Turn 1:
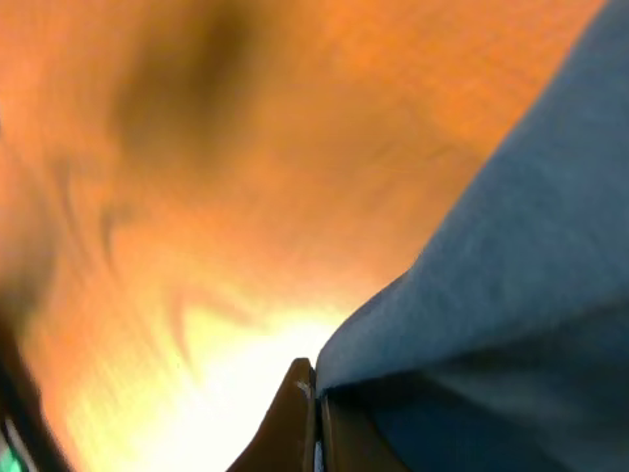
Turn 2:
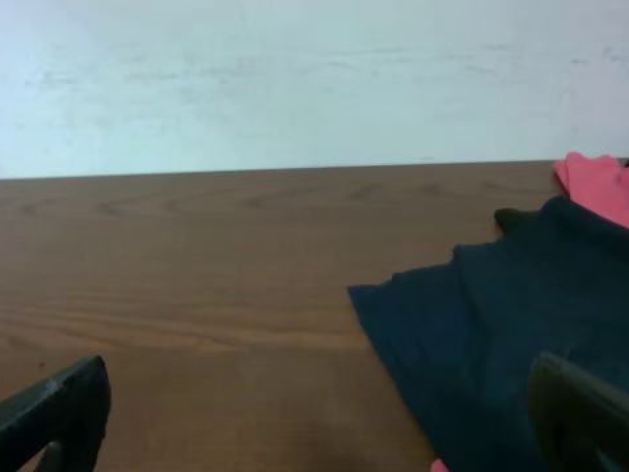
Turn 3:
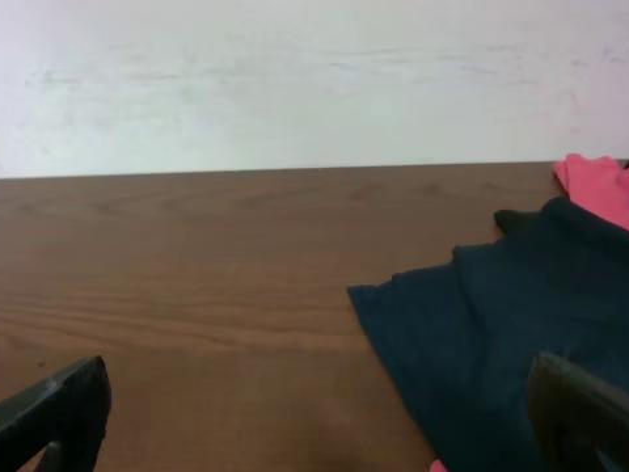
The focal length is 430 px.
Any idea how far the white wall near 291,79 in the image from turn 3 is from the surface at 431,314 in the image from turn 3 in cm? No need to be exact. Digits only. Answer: 36
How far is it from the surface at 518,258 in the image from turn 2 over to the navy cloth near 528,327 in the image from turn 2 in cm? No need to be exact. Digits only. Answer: 9
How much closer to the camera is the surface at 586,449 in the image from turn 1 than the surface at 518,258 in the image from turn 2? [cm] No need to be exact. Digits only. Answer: 16
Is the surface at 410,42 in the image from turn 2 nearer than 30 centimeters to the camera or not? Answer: no
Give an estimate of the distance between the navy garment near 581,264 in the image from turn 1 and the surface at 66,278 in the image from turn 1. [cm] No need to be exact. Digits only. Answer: 40
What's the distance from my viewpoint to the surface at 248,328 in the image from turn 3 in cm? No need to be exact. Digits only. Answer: 35
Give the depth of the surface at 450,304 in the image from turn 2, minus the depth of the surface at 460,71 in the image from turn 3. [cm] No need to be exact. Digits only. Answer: -18
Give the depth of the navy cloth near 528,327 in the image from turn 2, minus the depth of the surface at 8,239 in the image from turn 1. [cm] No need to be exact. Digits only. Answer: -11
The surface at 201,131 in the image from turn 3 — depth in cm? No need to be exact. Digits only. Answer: 60
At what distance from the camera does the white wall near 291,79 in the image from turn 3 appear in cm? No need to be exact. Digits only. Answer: 56
